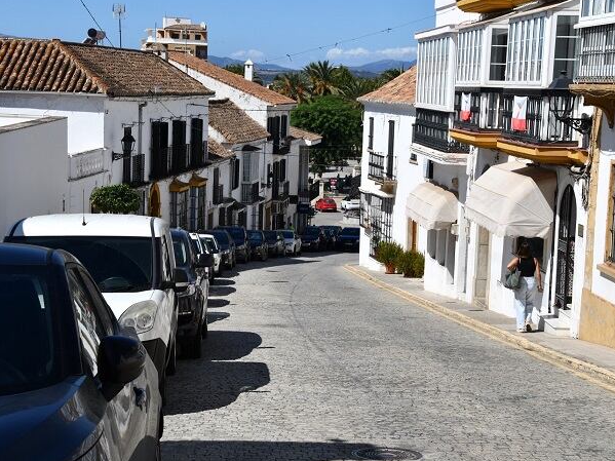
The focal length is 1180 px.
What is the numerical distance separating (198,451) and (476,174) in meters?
21.9

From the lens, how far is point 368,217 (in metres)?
54.4

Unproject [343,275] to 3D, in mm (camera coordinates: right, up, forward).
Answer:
(1355, -1703, 44543)

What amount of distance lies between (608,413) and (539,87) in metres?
12.4

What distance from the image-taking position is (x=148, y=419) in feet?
21.2

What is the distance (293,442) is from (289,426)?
0.71 metres

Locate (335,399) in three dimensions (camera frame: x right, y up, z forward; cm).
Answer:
(29, -175, 1220)

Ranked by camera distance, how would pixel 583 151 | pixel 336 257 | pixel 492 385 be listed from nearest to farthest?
pixel 492 385 < pixel 583 151 < pixel 336 257

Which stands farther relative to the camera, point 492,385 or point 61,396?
point 492,385

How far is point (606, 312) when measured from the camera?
62.7 ft

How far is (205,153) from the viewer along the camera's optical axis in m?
55.0

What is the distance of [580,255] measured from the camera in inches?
828

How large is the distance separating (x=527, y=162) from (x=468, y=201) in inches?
63.1

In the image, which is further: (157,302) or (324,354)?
(324,354)

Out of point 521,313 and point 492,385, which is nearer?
point 492,385

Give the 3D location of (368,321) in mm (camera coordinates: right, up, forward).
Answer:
(1148, -1731, 22371)

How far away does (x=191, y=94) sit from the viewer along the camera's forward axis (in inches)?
1955

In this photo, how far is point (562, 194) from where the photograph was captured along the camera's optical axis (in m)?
23.5

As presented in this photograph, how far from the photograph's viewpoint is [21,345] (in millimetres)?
5232

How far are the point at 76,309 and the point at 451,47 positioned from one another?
27.8 m

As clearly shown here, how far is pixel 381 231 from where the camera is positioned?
169 ft

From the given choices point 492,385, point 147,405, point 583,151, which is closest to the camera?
point 147,405

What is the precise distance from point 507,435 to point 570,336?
10765 mm
